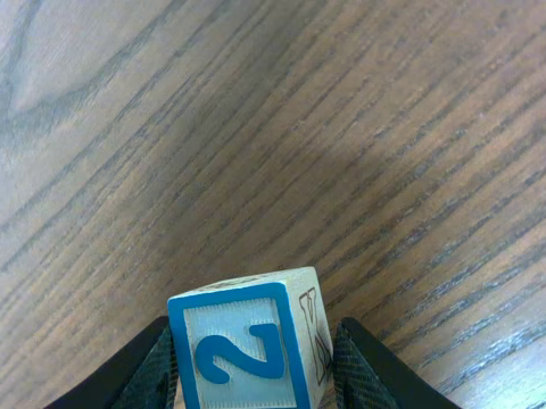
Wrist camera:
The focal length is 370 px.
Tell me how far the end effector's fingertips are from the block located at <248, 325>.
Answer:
1.8 centimeters
